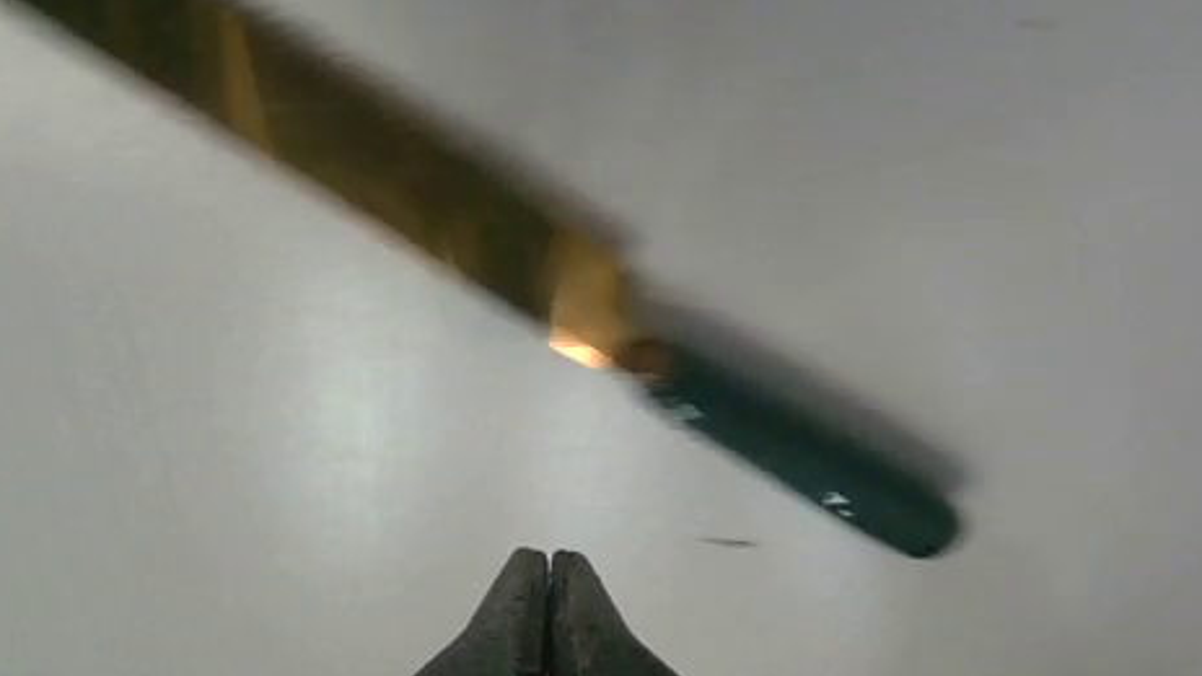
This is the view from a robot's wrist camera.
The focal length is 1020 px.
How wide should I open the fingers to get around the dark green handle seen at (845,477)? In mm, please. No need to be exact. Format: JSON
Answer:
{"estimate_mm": 12}
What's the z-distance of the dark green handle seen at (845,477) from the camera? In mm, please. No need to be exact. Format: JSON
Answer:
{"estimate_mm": 180}
